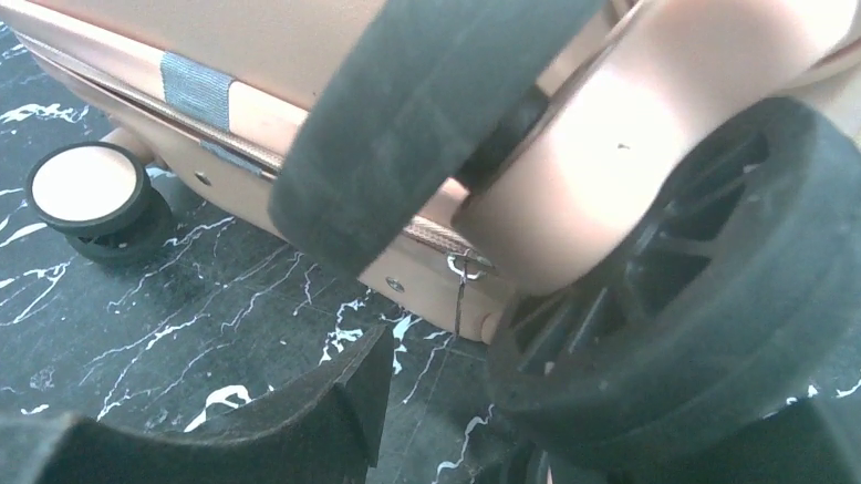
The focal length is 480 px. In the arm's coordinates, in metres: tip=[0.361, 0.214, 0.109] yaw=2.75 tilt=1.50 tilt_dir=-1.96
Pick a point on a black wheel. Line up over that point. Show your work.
Black wheel: at (131, 246)
Where the gripper would land: (468, 426)
Offset right in the image ≈ -0.198 m
Offset up in the image ≈ 0.104 m
Image right, in the arm's axes = (cos(yaw), sin(yaw)) = (cos(2.75), sin(2.75)) = (-0.924, 0.382)
Image up, in the arm's axes = (-sin(yaw), cos(yaw)) = (-0.382, -0.924)
Move = offset right * image right + offset up * image up = -0.198 * (-0.924, 0.382) + 0.104 * (-0.382, -0.924) = (0.143, -0.172) m
Goal = tip + move = (0.361, 0.214) + (0.143, -0.172) = (0.504, 0.042) m
Distance to move = sqrt(0.143^2 + (-0.172)^2) = 0.224 m
Lined up before moving (within 0.02 m)? 0.224 >= 0.02, so no
